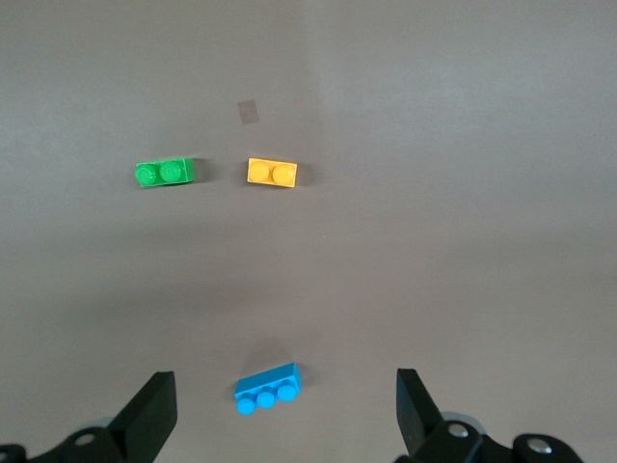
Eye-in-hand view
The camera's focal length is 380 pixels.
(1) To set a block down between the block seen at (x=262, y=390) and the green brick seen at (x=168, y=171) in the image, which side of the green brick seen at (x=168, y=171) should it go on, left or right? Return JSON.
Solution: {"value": "right"}
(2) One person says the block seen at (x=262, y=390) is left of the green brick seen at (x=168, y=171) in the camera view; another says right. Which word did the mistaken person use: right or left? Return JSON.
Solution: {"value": "left"}
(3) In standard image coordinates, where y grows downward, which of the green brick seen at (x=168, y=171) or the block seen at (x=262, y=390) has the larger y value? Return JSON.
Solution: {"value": "the block"}
